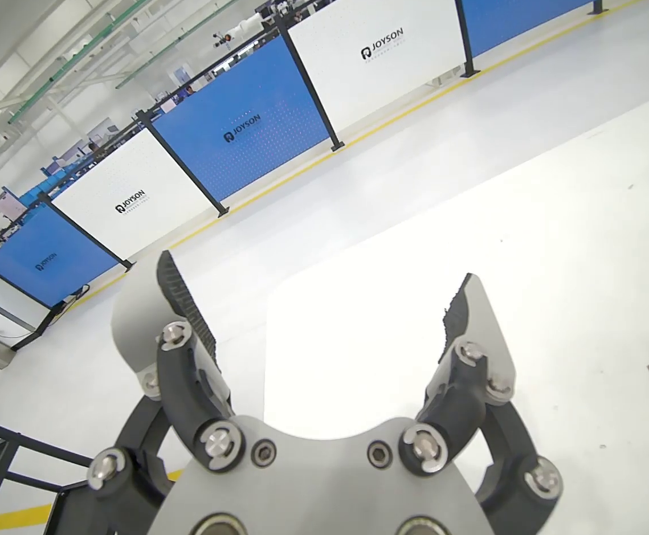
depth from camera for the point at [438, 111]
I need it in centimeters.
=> 217 cm
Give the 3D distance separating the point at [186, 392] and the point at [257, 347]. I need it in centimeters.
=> 141 cm
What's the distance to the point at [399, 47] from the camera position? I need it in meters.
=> 2.26 m
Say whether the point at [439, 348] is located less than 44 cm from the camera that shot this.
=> Yep
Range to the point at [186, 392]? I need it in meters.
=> 0.07 m
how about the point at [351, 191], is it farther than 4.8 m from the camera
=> Nope
